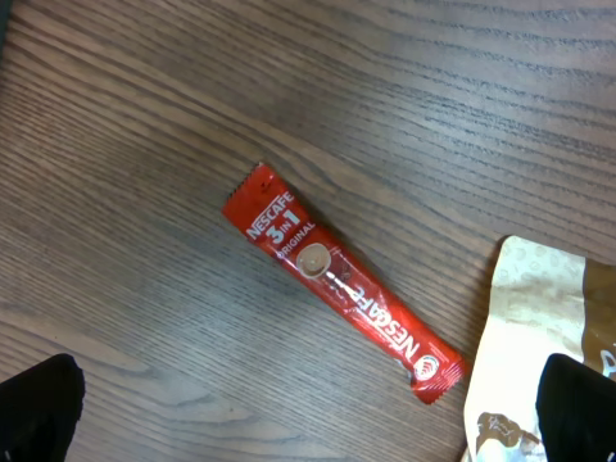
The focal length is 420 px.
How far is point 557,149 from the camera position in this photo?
0.198 metres

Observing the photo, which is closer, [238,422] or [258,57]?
[258,57]

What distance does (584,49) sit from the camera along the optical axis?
186 mm

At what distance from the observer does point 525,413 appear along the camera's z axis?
0.726 ft

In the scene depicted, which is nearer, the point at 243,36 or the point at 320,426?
the point at 243,36

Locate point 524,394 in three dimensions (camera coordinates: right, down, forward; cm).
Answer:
(11.3, 8.6, 21.9)

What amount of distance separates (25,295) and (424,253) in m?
0.232

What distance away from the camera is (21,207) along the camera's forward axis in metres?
0.228

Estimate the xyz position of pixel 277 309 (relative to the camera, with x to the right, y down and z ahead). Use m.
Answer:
(-0.017, 0.044, 0.233)

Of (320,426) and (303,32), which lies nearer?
(303,32)

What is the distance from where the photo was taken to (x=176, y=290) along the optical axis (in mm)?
234

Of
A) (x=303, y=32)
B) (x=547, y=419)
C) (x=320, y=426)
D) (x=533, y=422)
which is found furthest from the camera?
(x=320, y=426)

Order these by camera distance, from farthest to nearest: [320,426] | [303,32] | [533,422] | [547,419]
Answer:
[320,426] > [533,422] > [303,32] > [547,419]

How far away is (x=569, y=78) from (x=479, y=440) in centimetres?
19.1

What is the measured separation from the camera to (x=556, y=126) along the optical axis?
0.640 feet

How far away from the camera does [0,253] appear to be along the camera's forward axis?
9.32 inches

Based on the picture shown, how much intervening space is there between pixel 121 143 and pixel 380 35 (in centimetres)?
13.9

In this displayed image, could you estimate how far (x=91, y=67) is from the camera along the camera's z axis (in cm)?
20.4

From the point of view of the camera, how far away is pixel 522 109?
194mm

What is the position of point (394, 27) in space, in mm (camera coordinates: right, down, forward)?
(39, -92, 189)

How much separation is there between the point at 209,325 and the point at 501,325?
15.7 centimetres

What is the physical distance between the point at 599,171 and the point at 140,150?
8.91 inches

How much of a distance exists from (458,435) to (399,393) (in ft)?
0.150
